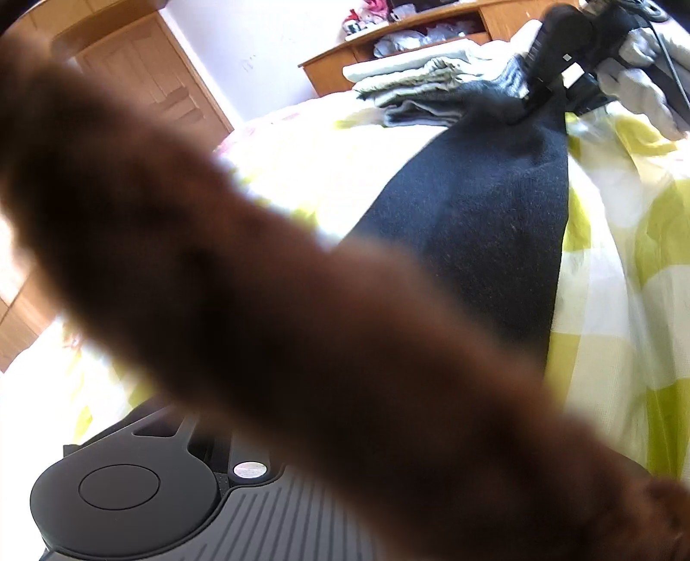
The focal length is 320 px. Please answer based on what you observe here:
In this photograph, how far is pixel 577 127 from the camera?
217 millimetres

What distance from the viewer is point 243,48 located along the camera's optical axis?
1.941 meters

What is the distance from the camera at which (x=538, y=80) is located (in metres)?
0.205

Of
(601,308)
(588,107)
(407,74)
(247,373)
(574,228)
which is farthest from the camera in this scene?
(407,74)

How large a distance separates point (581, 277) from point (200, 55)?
3.392m

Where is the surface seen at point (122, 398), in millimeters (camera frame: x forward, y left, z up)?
(233, 206, -94)

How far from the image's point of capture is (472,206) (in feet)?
0.494

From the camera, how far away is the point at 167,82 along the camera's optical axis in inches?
82.81

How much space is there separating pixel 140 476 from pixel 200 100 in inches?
129.44

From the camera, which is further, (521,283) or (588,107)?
(588,107)

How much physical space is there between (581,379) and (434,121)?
1.204ft

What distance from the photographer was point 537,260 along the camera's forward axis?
0.119 m

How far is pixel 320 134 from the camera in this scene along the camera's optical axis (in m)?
0.474

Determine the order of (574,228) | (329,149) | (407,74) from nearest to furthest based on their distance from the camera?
(574,228) → (407,74) → (329,149)

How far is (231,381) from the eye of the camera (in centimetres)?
6.6

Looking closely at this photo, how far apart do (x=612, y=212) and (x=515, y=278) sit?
10.7 cm

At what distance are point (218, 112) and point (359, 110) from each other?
9.206 feet

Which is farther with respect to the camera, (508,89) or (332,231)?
(508,89)

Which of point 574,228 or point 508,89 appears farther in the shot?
point 508,89

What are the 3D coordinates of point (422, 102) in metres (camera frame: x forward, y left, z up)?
(0.357, -0.098, 0.252)

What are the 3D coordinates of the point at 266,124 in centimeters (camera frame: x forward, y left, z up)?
(94.0, 26.9, 57.1)

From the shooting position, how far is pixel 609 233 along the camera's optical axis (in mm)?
135
